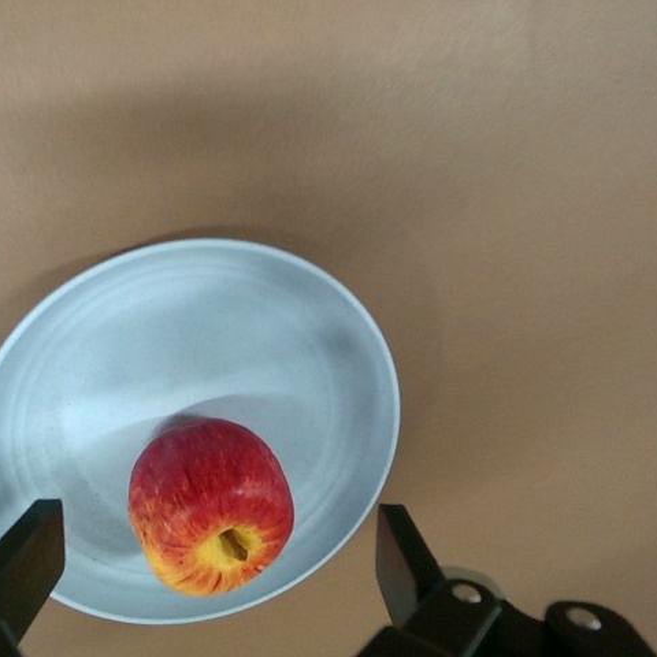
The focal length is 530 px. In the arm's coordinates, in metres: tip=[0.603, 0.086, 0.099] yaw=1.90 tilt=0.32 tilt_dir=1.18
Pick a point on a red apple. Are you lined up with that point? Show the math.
Red apple: at (211, 504)
Going straight down, the gripper lands at: (191, 436)
Error right in the image ≈ 0.004 m
Error up in the image ≈ -0.017 m
Image right, in the arm's axes = (cos(yaw), sin(yaw)) = (cos(1.90), sin(1.90)) = (-0.323, 0.946)
Image up, in the arm's axes = (-sin(yaw), cos(yaw)) = (-0.946, -0.323)
Move = error right * image right + error up * image up = 0.004 * (-0.323, 0.946) + (-0.017) * (-0.946, -0.323) = (0.015, 0.009) m
Goal = tip + move = (0.603, 0.086) + (0.015, 0.009) = (0.618, 0.095) m
Distance to move = sqrt(0.015^2 + 0.009^2) = 0.017 m
Lined up (within 0.02 m)? 0.017 < 0.02, so yes
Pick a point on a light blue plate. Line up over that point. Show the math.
Light blue plate: at (182, 329)
Going straight down, the gripper lands at: (191, 436)
Error right in the image ≈ 0.003 m
Error up in the image ≈ 0.039 m
Image right, in the arm's axes = (cos(yaw), sin(yaw)) = (cos(1.90), sin(1.90)) = (-0.323, 0.946)
Image up, in the arm's axes = (-sin(yaw), cos(yaw)) = (-0.946, -0.323)
Move = error right * image right + error up * image up = 0.003 * (-0.323, 0.946) + 0.039 * (-0.946, -0.323) = (-0.038, -0.010) m
Goal = tip + move = (0.603, 0.086) + (-0.038, -0.010) = (0.565, 0.076) m
Distance to move = sqrt((-0.038)^2 + (-0.010)^2) = 0.039 m
Lined up already (within 0.02 m)? 0.039 >= 0.02, so no
